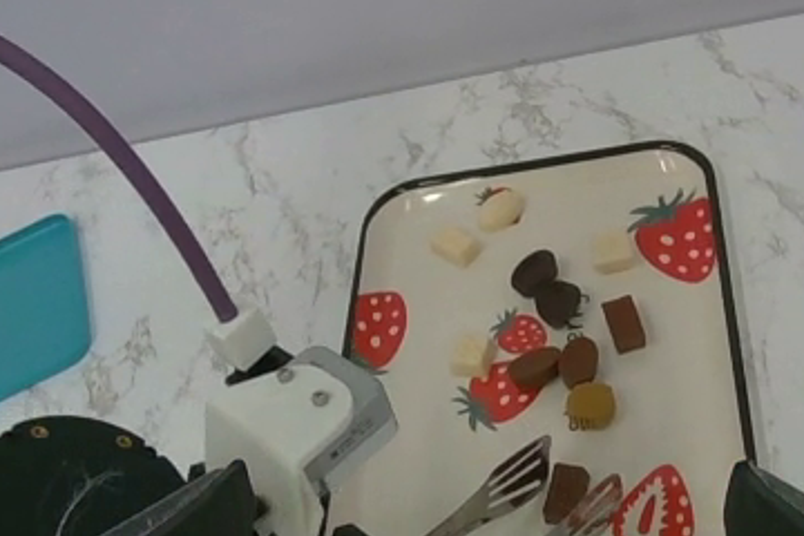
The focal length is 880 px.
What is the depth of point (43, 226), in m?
0.80
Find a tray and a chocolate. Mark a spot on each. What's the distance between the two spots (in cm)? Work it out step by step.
Tray: at (700, 389), depth ≈ 53.9 cm
Chocolate: at (566, 492), depth ≈ 51.0 cm
Difference across the image ≈ 10.4 cm
Depth difference = 53.9 - 51.0 = 2.9 cm
Distance = √(difference across the image² + depth difference²) = √(10.4² + 2.9²) = 10.8 cm
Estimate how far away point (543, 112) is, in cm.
71.9
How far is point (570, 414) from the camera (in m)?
0.54
